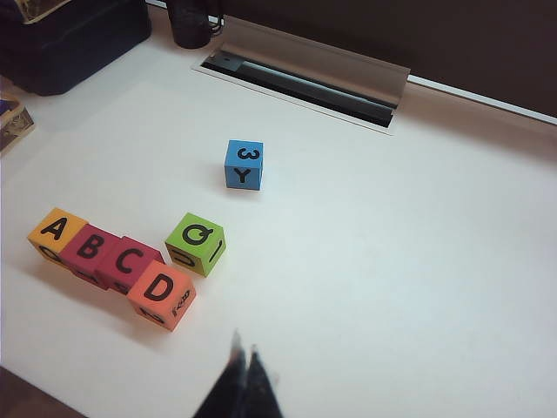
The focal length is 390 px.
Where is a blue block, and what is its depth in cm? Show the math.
Pixel: (244, 165)
Opposite edges: (241, 188), (246, 140)
Size in pixels = sqrt((246 - 241)^2 + (188 - 140)^2) = 48 px
Real size ≈ 7.0 cm
Distance from the camera = focal length * real size / size in pixels = 390 * 7.0 / 48 = 56.9 cm
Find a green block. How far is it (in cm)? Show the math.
Pixel: (195, 244)
Opposite edges: (172, 231), (221, 255)
Size in pixels = sqrt((221 - 172)^2 + (255 - 231)^2) = 55 px
Real size ≈ 6.9 cm
Distance from the camera = focal length * real size / size in pixels = 390 * 6.9 / 55 = 48.9 cm
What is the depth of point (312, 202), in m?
0.580
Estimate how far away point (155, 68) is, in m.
0.751
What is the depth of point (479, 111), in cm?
71.6
